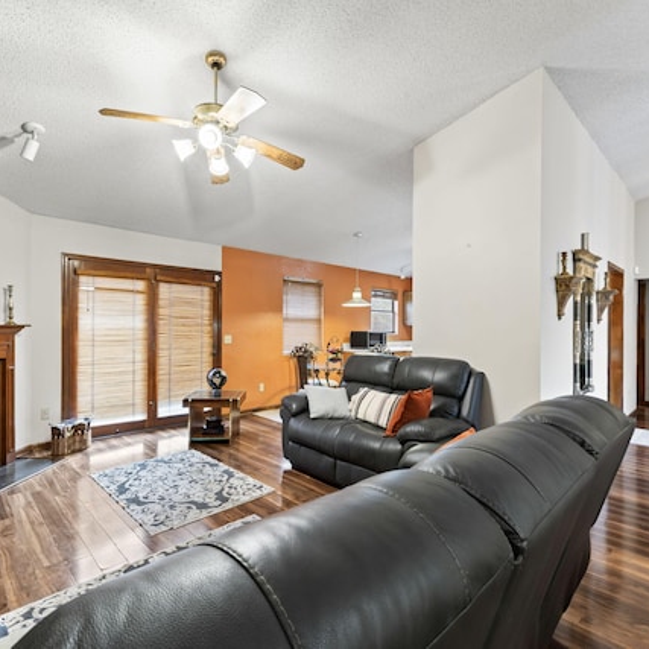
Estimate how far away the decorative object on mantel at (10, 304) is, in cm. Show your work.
Endpoints: (8, 284), (10, 324)
Physical size ≈ 39.0 cm
Size in the image = √((10 − 8)² + (324 − 284)²) = 40 px
Focal length ≈ 400 px
Distance from the camera = focal length × physical size / size in the image = 400 × 39.0 / 40 = 390.0 cm
